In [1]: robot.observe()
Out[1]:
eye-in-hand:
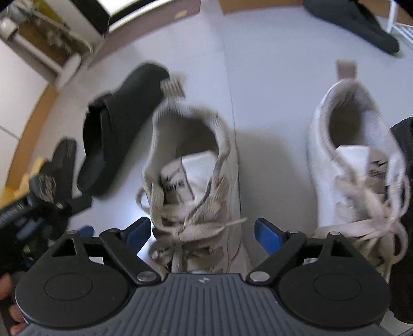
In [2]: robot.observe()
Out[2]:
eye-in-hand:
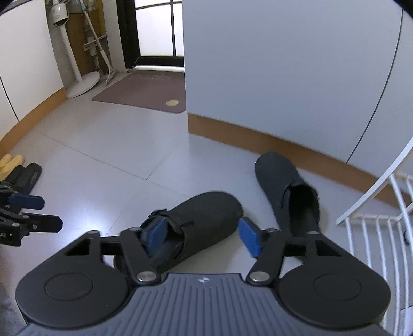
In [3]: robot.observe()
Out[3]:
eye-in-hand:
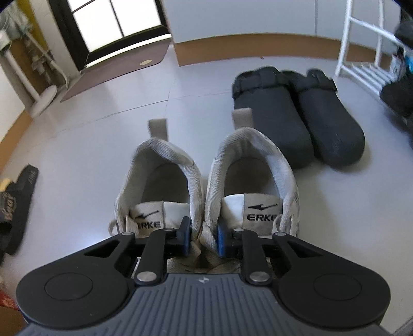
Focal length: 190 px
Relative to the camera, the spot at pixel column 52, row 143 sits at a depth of 43.7 cm.
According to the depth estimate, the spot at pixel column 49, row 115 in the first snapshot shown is 60.6 cm from the camera.
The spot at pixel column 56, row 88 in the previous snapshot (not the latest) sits 73.9 cm from the camera.
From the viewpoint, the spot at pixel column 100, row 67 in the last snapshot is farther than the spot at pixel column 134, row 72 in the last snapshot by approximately 17.6 cm.
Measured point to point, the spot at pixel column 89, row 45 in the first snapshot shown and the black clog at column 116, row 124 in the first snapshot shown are 94.0 cm apart.
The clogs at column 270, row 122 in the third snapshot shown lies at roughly 23.6 cm from the camera.
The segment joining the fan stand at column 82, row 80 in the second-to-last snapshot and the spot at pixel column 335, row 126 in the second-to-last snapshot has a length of 129.2 cm.
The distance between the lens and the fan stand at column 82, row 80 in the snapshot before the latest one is 90.5 cm.
